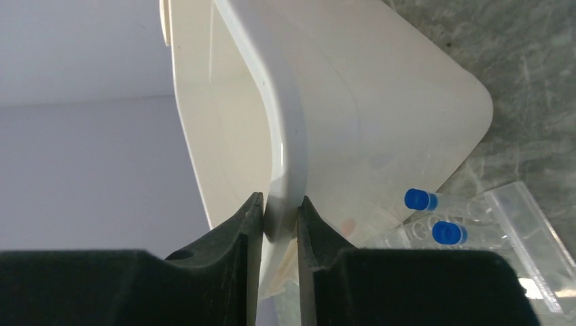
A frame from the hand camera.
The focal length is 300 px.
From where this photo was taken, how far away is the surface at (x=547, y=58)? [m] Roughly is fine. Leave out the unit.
0.18
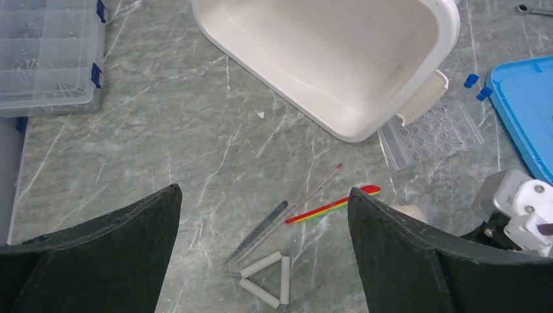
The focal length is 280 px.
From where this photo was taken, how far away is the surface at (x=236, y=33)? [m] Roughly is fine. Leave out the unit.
0.47
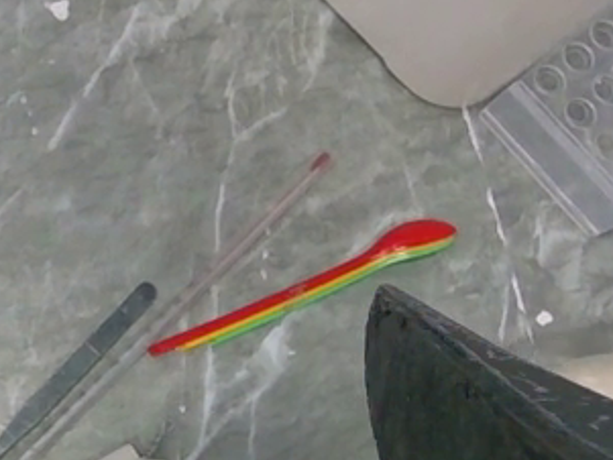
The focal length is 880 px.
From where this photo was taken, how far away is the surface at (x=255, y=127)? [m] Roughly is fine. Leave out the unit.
0.40
